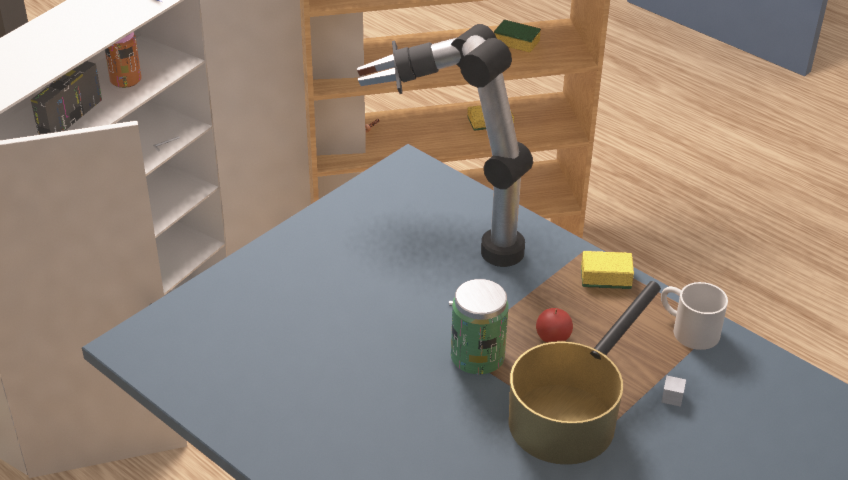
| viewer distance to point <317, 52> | 3.01 m |
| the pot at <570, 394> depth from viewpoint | 2.08 m |
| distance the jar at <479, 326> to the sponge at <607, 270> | 0.33 m |
